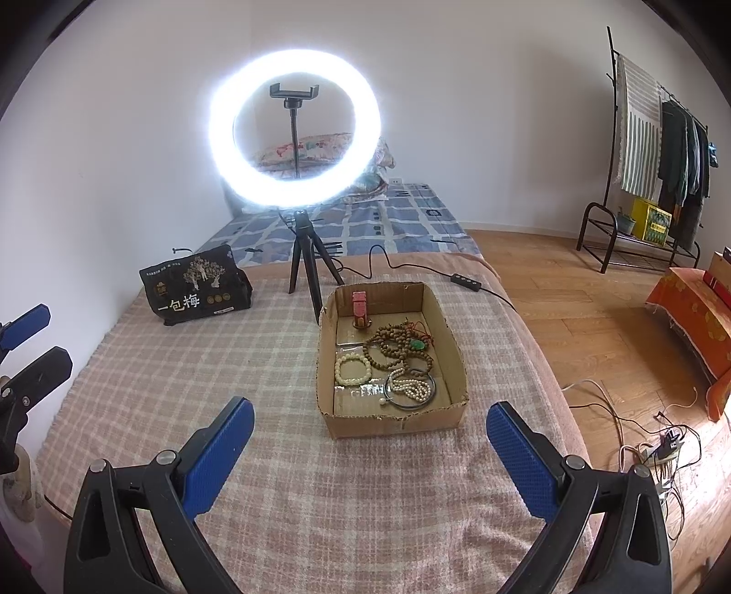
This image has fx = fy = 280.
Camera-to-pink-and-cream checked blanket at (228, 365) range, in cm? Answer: 42.7 cm
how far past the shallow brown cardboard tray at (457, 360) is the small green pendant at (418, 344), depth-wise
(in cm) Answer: 8.7 cm
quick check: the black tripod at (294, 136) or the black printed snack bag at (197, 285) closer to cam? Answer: the black tripod
